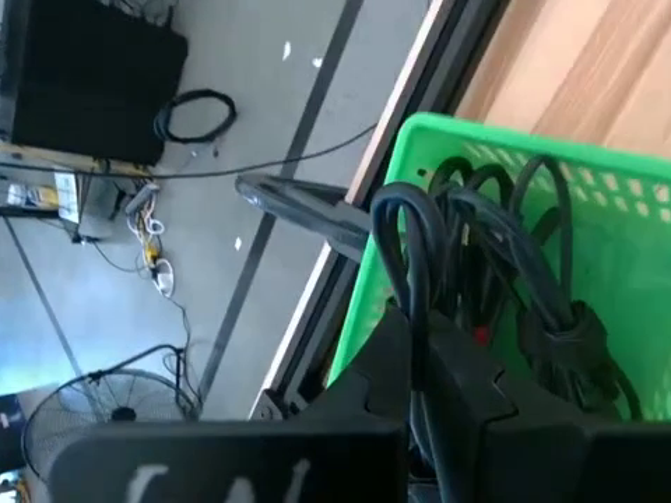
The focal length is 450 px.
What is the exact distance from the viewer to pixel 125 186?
2427mm

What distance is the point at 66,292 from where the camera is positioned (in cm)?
303.1

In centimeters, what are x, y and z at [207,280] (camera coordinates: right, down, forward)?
(-52.2, 11.9, 192.2)

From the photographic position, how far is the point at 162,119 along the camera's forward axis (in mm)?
1731

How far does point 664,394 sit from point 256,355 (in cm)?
162.4

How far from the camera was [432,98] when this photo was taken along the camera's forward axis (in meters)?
0.204

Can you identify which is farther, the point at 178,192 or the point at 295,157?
the point at 178,192

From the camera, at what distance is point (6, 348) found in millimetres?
3910

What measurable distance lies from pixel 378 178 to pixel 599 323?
0.399 ft

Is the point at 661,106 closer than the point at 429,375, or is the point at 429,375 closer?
the point at 429,375

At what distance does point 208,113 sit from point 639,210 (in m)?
1.908

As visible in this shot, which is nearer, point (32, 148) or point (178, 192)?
point (32, 148)

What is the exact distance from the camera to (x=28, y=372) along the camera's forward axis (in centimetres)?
353.6

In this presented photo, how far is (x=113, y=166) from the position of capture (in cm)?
216.2

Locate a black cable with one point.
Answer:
[407,266]

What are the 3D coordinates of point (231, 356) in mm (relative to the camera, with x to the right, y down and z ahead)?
(-400, 411, 1798)

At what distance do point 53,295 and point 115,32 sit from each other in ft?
6.680

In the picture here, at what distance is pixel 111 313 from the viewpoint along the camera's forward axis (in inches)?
101.51
